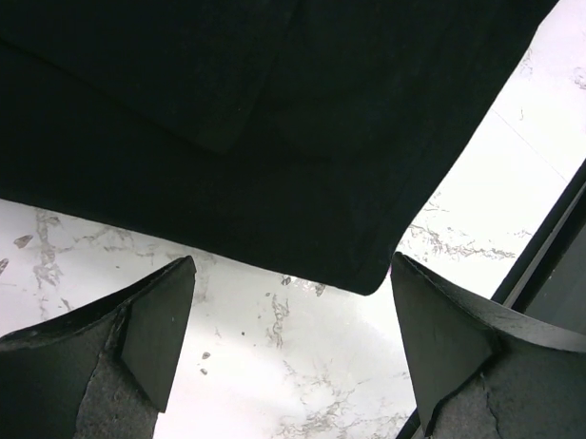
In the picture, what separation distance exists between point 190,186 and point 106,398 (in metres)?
0.14

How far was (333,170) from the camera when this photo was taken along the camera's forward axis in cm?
23.0

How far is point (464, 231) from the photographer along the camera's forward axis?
0.27 m

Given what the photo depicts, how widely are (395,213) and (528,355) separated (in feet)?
0.64

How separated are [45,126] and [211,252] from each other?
107 millimetres

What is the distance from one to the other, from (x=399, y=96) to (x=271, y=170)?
0.09 m

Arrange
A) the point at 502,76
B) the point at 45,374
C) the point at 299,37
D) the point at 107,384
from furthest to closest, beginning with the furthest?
the point at 502,76, the point at 299,37, the point at 107,384, the point at 45,374

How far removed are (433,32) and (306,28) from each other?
0.08 metres

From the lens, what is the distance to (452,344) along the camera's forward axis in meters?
0.09

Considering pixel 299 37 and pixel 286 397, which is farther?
pixel 286 397

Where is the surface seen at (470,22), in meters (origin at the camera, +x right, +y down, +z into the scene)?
(0.112, -0.125, 0.231)

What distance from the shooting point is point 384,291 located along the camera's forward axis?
26.7 centimetres

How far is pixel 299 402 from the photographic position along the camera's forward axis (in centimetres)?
27.1

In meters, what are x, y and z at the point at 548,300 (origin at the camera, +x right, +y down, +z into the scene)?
(0.219, 0.070, 0.315)

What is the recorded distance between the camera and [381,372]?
0.29 metres

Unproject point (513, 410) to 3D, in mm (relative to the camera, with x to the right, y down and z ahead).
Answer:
(40, 35, 67)

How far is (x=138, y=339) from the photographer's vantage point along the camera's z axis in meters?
0.10

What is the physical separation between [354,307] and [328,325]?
0.073 ft

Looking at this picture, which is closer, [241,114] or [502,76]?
[241,114]

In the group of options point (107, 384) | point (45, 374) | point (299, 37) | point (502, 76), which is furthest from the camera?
point (502, 76)

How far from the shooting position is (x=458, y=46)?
23.3 cm

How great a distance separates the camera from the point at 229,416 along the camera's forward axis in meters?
0.26

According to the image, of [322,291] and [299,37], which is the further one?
[322,291]
